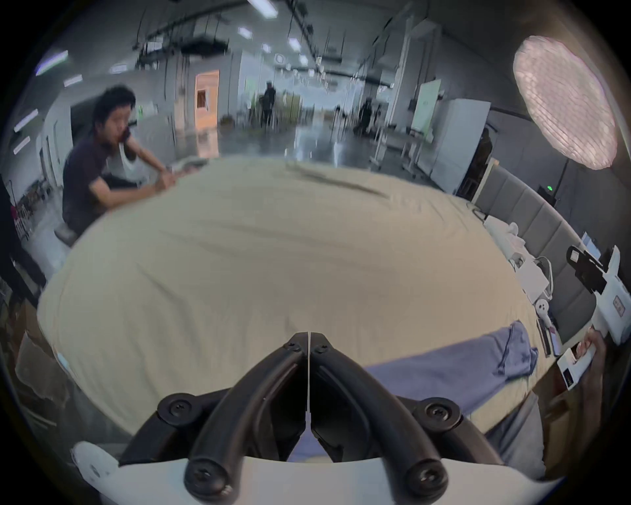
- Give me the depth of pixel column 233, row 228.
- 43.1 centimetres.
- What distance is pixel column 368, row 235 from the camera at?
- 47.3 centimetres.
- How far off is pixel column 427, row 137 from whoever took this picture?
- 265.8 centimetres.
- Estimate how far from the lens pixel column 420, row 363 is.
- 24.2 centimetres.
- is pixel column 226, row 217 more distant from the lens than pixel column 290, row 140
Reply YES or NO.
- NO.
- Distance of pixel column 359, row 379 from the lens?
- 6.2 centimetres.
